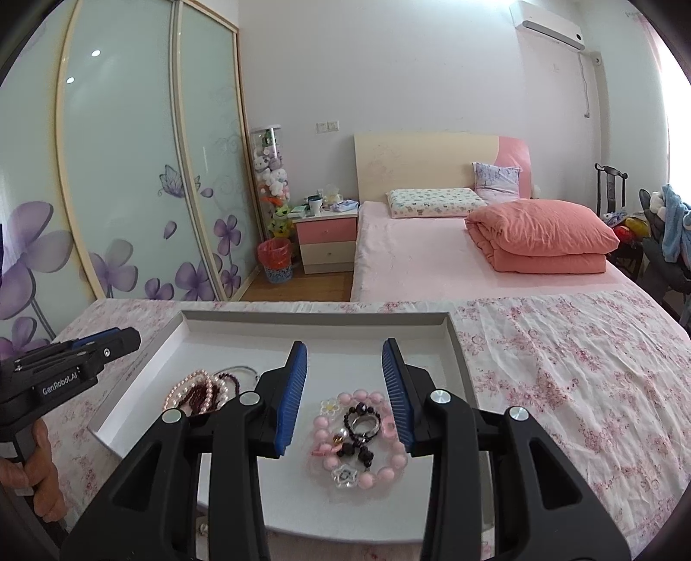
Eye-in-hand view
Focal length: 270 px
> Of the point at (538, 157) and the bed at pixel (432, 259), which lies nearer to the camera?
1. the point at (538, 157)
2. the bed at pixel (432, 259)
2
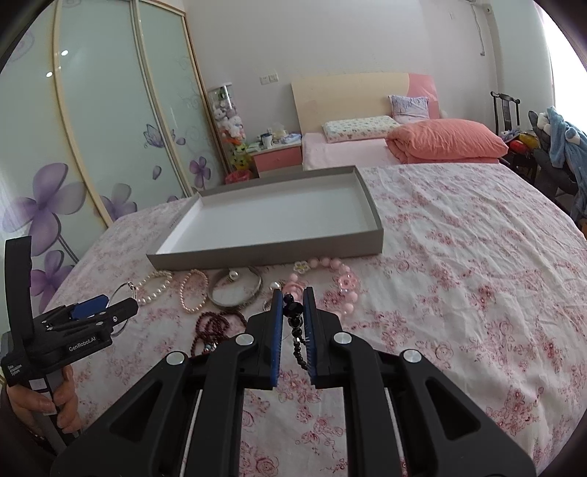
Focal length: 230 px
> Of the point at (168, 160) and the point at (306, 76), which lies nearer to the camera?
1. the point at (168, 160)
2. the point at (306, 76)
1
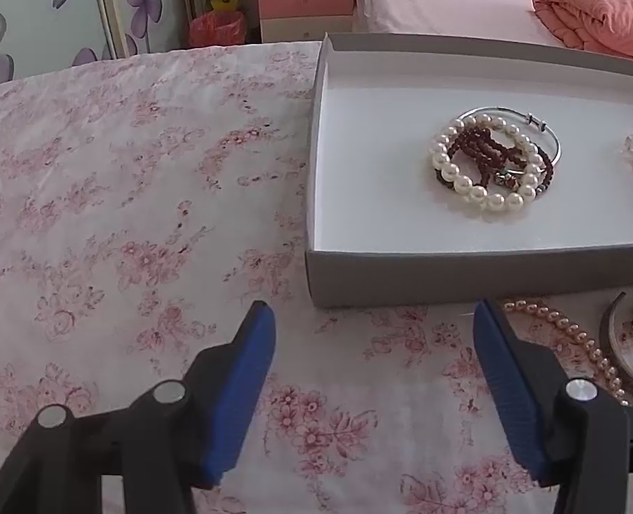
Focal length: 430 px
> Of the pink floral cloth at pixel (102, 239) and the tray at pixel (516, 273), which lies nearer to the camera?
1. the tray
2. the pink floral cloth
1
